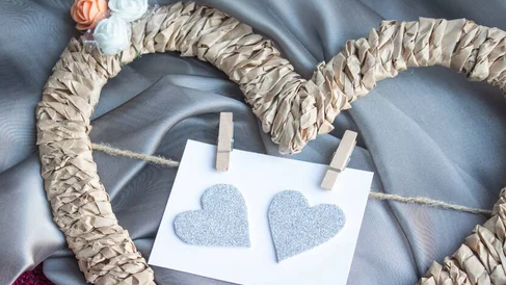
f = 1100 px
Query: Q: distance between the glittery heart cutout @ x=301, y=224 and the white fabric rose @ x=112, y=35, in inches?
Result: 6.1
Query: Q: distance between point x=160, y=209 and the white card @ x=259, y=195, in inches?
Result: 2.3
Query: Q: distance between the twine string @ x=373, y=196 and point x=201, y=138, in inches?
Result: 4.3
